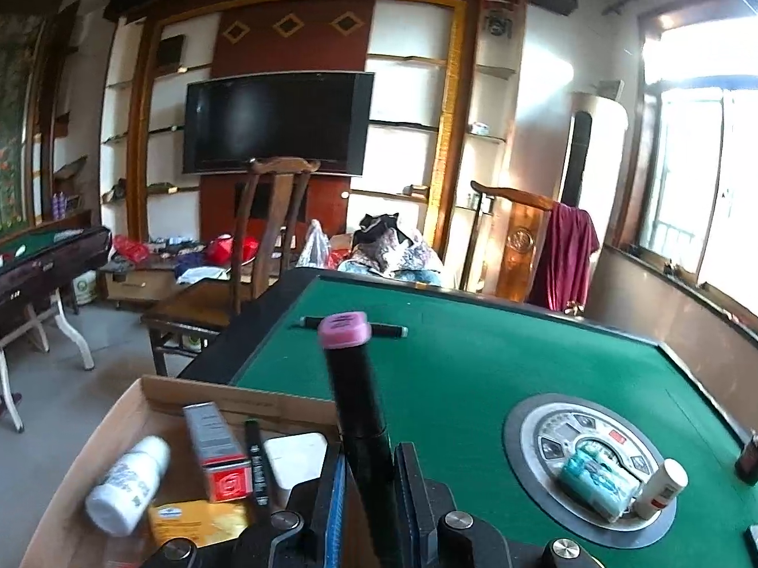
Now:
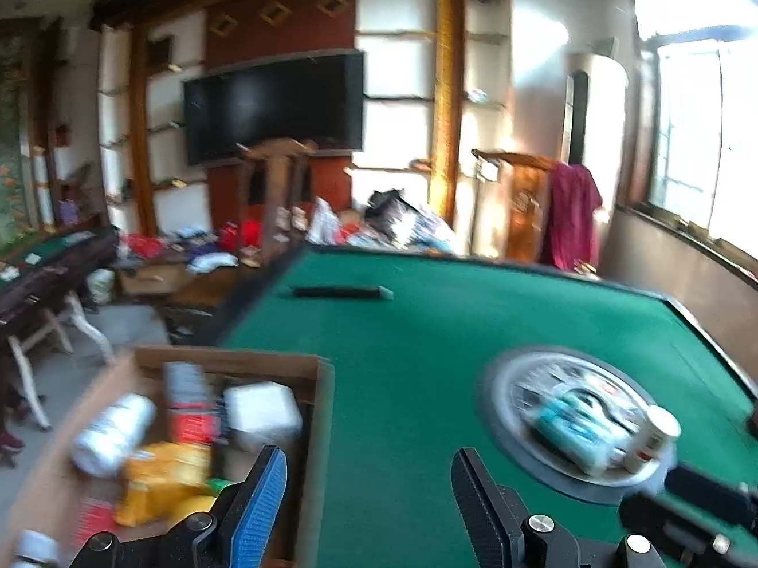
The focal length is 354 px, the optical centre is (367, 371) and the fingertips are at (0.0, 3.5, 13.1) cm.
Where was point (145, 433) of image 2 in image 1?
[161, 480]
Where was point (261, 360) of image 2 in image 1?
[293, 404]
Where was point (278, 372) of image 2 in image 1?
[311, 419]
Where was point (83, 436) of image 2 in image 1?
[103, 491]
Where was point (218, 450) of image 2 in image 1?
[256, 511]
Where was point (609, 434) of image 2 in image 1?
[626, 485]
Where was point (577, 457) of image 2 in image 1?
[600, 507]
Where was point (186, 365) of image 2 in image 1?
[210, 407]
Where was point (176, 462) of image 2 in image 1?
[211, 528]
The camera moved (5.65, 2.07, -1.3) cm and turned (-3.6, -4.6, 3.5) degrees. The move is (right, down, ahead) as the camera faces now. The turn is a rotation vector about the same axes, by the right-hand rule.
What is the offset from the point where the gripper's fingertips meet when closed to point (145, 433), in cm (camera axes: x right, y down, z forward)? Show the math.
Same point in image 1: (161, 480)
Lens distortion: too large to triangulate
Depth ≈ 25.1 cm
Right of the camera ≈ -18.5 cm
Down from the camera ≈ 5.2 cm
Offset = (right, down, depth) − fingertips = (-18.5, 5.2, 25.1) − (0.0, 3.5, 13.1) = (-18.5, 1.7, 12.0) cm
Is that point where the fingertips would close? no
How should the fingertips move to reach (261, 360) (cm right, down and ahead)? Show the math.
Same point in image 1: (293, 404)
Lens distortion: small
Corrected for the turn = (293, 404) rotated by (3.6, 4.6, -3.5) degrees = (324, 385)
Shift in x = 324 − 261 = 63 px
Pixels from centre = 324 − 367 = -43 px
Depth = (focal length × move right − pixels from centre × move ahead) / shift = (354 × 5.65 − (-43) × (-1.3)) / 63 = (2000.1 − 55.9) / 63 = 1944.2 / 63 = 30.9 cm
Right of the camera ≈ -9.5 cm
Down from the camera ≈ -1.0 cm
Offset = (right, down, depth) − fingertips = (-9.5, -1.0, 30.9) − (0.0, 3.5, 13.1) = (-9.5, -4.5, 17.8) cm
Is that point where the fingertips would close? no
